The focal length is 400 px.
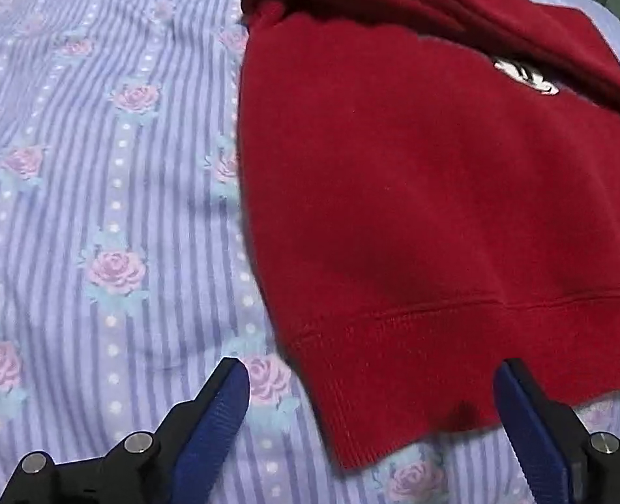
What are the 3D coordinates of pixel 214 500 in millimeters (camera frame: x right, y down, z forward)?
(-35, 82, 113)

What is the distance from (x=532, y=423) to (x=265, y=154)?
0.129 meters

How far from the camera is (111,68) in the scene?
18.0cm

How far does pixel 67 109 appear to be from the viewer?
0.530 ft

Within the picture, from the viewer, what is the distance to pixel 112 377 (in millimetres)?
119

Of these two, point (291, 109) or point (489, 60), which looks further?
point (489, 60)

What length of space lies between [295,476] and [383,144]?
0.440 feet

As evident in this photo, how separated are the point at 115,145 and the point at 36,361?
0.312ft

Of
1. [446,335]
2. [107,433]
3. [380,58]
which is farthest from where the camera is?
[380,58]

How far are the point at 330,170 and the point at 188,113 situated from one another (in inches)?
2.97

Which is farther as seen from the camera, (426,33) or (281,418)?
(426,33)

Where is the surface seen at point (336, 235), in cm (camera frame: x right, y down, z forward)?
(1.0, -0.6, 14.5)

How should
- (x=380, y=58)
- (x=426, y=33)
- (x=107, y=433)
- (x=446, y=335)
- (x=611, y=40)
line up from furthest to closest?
(x=611, y=40) → (x=426, y=33) → (x=380, y=58) → (x=446, y=335) → (x=107, y=433)

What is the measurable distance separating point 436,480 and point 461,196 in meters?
0.119

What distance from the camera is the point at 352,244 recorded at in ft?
0.473

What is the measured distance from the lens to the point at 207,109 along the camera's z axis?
6.95 inches

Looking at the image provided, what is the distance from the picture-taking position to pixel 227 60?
0.194m

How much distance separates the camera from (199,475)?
0.241ft

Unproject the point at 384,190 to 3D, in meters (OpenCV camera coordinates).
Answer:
(0.029, -0.024, 0.155)

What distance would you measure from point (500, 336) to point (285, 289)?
0.272ft

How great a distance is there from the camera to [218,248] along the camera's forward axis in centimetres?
14.9

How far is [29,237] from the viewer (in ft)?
0.427

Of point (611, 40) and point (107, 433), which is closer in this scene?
point (107, 433)
